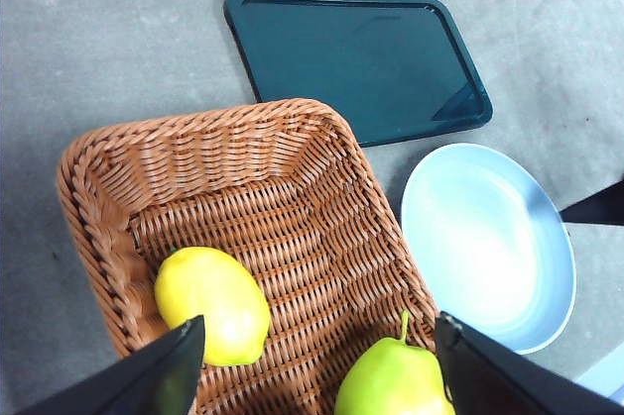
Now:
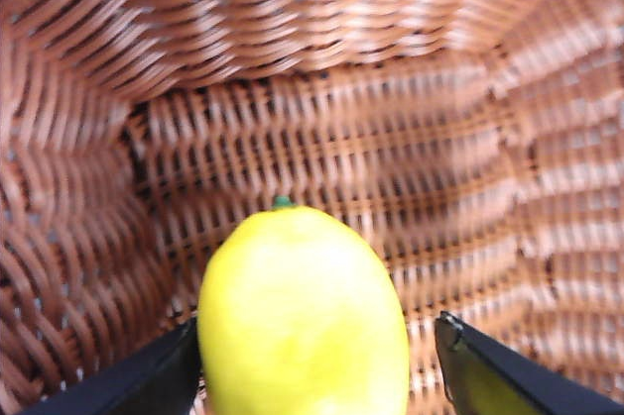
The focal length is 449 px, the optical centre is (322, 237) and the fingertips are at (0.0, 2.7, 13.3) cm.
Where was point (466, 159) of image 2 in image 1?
[294, 221]
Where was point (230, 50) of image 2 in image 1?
[174, 185]
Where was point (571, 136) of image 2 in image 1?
[332, 202]
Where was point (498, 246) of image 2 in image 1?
[319, 258]
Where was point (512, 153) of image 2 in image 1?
[313, 216]
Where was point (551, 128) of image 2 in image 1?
[324, 201]
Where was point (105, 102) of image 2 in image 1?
[121, 213]
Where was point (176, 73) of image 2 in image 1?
[150, 198]
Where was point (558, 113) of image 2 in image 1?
[325, 194]
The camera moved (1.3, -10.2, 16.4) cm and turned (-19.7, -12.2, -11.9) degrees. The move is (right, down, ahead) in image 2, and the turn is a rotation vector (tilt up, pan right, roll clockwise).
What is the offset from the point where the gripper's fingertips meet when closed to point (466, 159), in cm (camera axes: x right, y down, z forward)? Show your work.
In image 1: (294, 221)
Lens distortion: small
With the camera's turn undone = (294, 221) rotated by (19.7, 12.2, 11.9) degrees = (413, 62)
Parallax in y = 62 − 159 = -97 px
Pixels from centre = 62 − 237 = -175 px
Depth = (focal length × move down − pixels from centre × move ahead) ÷ parallax = (449 × (-10.2) − (-175) × 16.4) ÷ (-97) = (-4579.8 − (-2870)) ÷ (-97) = -1709.8 ÷ (-97) = 17.6 cm
Right of the camera = (x − centre x) × depth ÷ focal length = (466 − 322) × 17.6 ÷ 449 = 5.6 cm
Down from the camera = (y − centre y) × depth ÷ focal length = (159 − 237) × 17.6 ÷ 449 = -3.1 cm
Offset = (right, down, depth) − fingertips = (5.6, -3.1, 17.6) − (0.0, 2.7, 13.3) = (5.6, -5.8, 4.3) cm
Would closing now pinch that exact spot? no
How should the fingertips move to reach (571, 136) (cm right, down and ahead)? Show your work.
In image 1: (332, 202)
Lens distortion: small
With the camera's turn undone = (332, 202) rotated by (19.7, 12.2, 11.9) degrees = (461, 46)
Parallax in x = 461 − 571 = -110 px
Pixels from centre = 461 − 322 = 139 px
Depth = (focal length × move right − pixels from centre × move ahead) ÷ parallax = (449 × 1.3 − 139 × 16.4) ÷ (-110) = (583.7 − 2279.6) ÷ (-110) = -1695.9 ÷ (-110) = 15.4 cm
Right of the camera = (x − centre x) × depth ÷ focal length = (571 − 322) × 15.4 ÷ 449 = 8.5 cm
Down from the camera = (y − centre y) × depth ÷ focal length = (136 − 237) × 15.4 ÷ 449 = -3.5 cm
Offset = (right, down, depth) − fingertips = (8.5, -3.5, 15.4) − (0.0, 2.7, 13.3) = (8.5, -6.2, 2.1) cm
Would closing now pinch that exact spot? no
